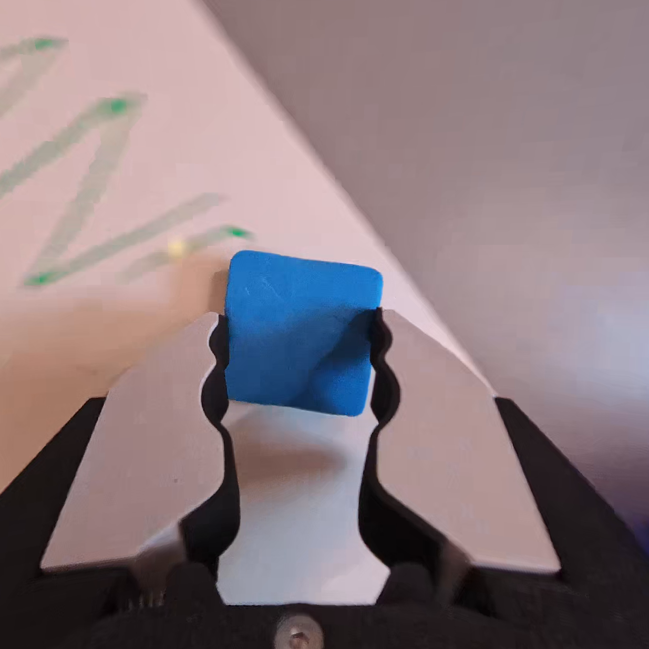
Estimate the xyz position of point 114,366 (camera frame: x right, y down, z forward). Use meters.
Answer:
(-0.080, 0.016, 0.154)

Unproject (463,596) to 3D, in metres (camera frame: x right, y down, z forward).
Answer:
(0.021, 0.041, 0.063)

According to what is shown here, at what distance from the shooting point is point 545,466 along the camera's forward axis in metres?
0.078

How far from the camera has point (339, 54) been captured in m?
0.159

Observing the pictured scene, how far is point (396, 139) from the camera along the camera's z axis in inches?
6.33

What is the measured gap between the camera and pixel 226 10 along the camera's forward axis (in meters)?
0.157

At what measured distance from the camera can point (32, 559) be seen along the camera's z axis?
0.057m

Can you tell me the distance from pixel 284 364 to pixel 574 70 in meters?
0.150

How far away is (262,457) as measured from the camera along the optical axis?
0.158 meters

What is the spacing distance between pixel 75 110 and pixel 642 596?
0.201 metres

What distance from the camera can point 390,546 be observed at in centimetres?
7.1

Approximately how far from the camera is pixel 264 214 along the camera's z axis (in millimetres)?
158

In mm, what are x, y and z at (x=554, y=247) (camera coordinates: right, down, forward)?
(84, -28, 165)

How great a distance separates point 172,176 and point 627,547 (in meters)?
0.162

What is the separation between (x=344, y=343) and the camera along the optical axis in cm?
13.9
